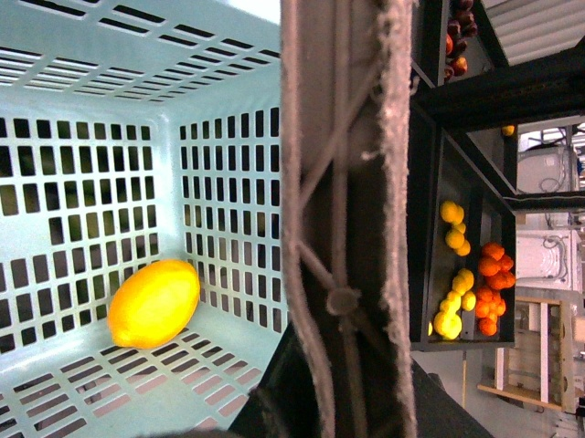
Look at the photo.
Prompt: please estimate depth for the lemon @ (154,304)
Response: 300 mm

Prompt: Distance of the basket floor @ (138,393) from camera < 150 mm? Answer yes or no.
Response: No

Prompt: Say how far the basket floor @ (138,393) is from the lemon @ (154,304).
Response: 70 mm

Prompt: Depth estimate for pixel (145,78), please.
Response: 233 mm

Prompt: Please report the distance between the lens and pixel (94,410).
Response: 239 mm

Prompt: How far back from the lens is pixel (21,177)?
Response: 256 mm

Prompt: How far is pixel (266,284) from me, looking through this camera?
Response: 300 mm

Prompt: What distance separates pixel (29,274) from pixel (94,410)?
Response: 112 mm

